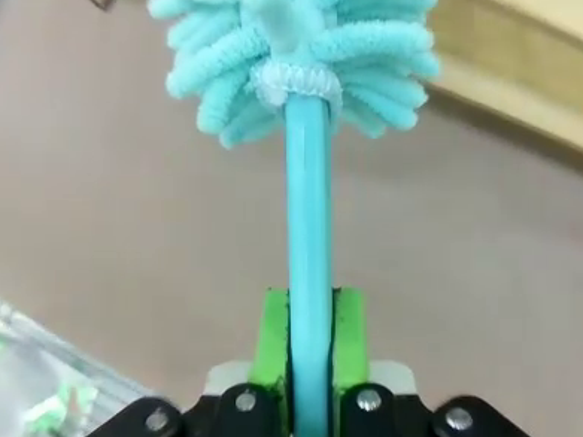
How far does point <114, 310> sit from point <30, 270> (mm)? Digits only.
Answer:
138
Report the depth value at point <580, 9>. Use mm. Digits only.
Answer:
258
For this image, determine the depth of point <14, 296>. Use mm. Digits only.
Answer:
677
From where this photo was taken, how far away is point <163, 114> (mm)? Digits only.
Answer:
653
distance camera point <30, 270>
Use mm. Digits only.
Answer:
674
